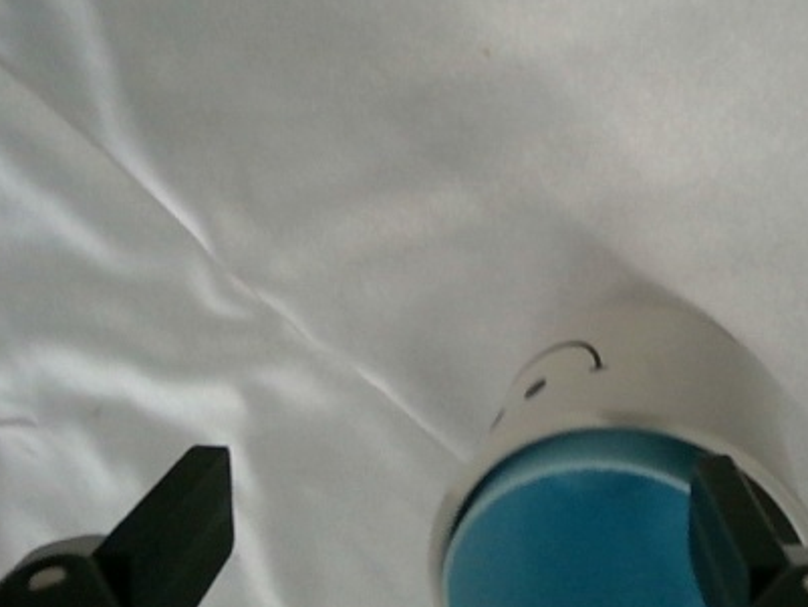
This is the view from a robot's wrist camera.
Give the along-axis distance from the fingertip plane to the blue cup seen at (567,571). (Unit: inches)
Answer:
1.3
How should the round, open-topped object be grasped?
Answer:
Grip its rim or wall gently.
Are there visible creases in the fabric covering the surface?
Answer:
Yes, the fabric has visible creases.
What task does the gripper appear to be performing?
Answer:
The gripper appears to be positioning itself to grasp the cup by its rim.
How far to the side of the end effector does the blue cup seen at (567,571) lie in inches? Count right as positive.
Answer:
+1.0
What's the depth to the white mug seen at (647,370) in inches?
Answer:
7.9
